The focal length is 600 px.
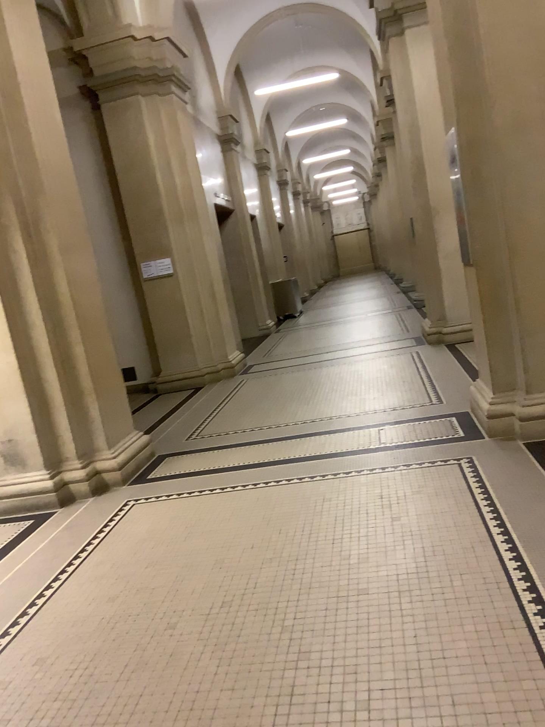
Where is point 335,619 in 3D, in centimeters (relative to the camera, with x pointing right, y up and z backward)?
(26, -105, -241)

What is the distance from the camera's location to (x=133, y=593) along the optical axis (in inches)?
115

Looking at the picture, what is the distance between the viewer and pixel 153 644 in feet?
8.14

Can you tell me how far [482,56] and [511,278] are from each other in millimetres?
1404

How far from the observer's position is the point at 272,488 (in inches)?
158

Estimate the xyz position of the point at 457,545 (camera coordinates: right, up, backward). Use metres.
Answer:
(0.86, -0.88, -2.80)

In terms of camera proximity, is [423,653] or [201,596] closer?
[423,653]

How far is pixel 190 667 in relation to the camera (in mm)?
2289

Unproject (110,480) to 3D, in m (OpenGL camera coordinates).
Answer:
(-1.25, -0.97, -4.68)

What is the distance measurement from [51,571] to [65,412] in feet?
4.93

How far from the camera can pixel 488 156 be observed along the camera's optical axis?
12.5 ft

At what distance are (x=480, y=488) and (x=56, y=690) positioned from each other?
231 centimetres

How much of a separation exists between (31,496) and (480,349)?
346 cm

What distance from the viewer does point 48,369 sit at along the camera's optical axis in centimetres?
450

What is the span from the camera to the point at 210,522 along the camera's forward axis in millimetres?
3619

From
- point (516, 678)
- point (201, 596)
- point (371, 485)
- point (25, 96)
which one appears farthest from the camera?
point (25, 96)

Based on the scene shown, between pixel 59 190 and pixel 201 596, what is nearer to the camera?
pixel 201 596

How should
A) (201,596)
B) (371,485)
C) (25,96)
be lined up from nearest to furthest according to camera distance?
1. (201,596)
2. (371,485)
3. (25,96)

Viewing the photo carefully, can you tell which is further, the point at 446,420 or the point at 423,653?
the point at 446,420

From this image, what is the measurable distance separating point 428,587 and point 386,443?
198cm

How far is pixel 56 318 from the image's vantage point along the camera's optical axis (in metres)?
4.56

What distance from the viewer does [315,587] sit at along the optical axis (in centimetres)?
267

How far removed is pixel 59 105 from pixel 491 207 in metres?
3.30
